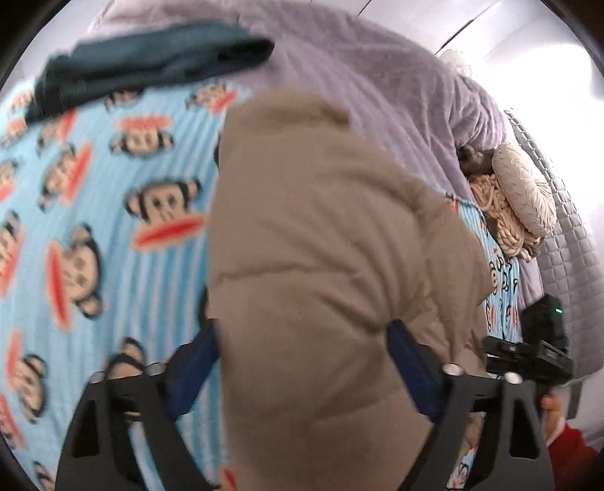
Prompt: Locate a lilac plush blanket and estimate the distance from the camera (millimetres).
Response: [377, 86], 529mm

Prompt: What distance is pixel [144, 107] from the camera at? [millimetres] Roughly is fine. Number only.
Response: 194

